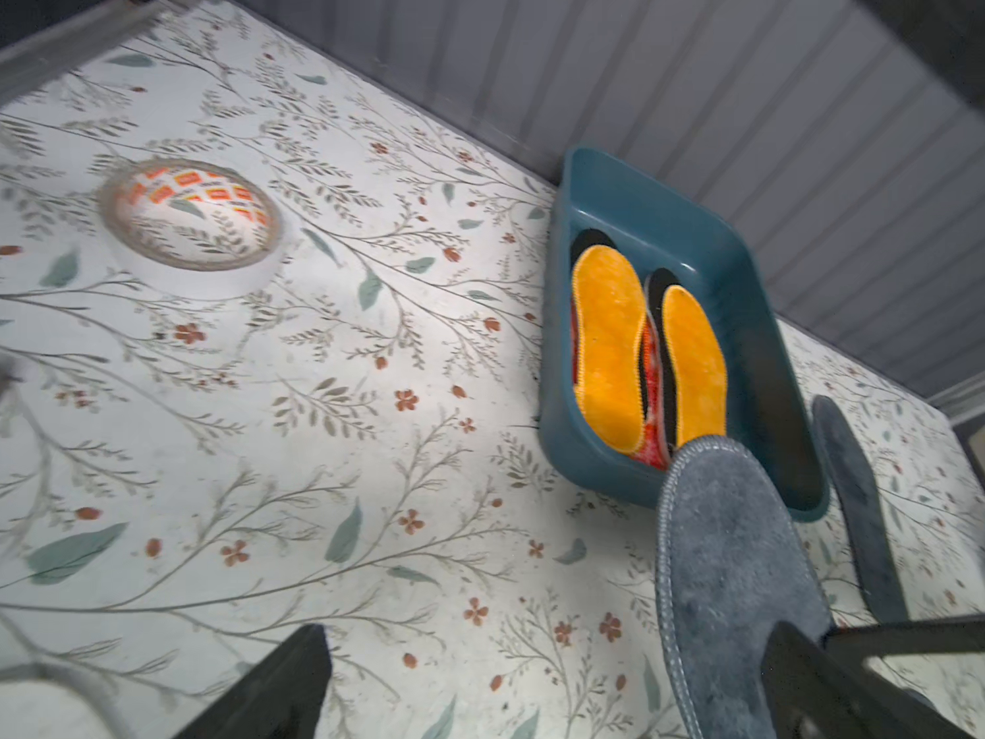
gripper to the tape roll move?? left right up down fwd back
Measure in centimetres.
Left by 23.1 centimeters, up by 4.9 centimeters, forward by 24.7 centimeters.
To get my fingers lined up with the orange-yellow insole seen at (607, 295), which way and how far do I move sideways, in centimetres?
Right by 5.8 centimeters.
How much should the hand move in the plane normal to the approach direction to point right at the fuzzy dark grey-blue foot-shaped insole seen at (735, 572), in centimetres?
Right by 8.2 centimeters, down by 6.1 centimeters.
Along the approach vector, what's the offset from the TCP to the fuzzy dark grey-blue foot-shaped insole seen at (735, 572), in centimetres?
About 7.5 centimeters.
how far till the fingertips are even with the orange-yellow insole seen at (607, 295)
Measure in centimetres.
About 33.1 centimeters.
